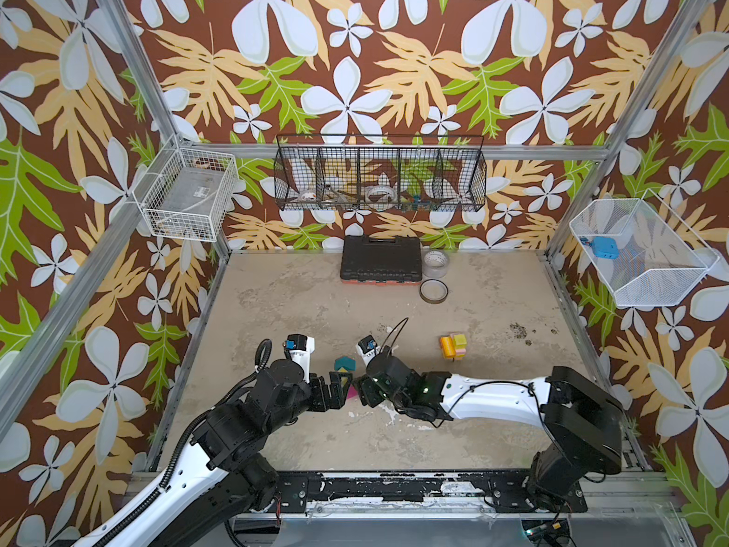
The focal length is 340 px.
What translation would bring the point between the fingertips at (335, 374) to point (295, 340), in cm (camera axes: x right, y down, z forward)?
-6.8, -8.8, -8.6
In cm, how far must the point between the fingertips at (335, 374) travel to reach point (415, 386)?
17.9
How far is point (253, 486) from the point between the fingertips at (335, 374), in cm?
25.1
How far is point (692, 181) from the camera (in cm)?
70.9
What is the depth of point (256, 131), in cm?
92.0
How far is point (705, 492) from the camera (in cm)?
67.8
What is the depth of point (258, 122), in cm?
89.7
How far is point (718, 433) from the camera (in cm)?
64.9
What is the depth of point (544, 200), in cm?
110.5
